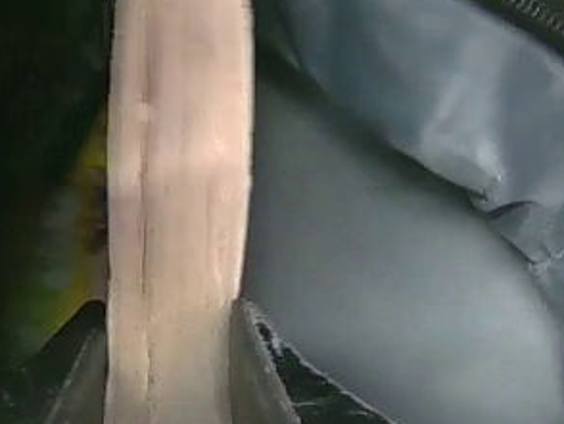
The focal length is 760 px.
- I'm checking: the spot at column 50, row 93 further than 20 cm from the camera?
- no
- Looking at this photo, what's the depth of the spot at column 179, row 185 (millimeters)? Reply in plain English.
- The range from the camera to the spot at column 179, row 185 is 134 mm.
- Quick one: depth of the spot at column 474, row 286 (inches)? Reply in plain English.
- The camera is separated from the spot at column 474, row 286 by 7.5 in.
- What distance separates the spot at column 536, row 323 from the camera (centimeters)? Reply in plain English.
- In camera coordinates, the spot at column 536, row 323 has a depth of 18.5 cm.
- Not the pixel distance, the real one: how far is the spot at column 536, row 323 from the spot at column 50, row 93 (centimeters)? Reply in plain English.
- Straight-line distance, the spot at column 536, row 323 to the spot at column 50, row 93: 12.3 cm.
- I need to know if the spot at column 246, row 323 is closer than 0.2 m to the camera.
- yes
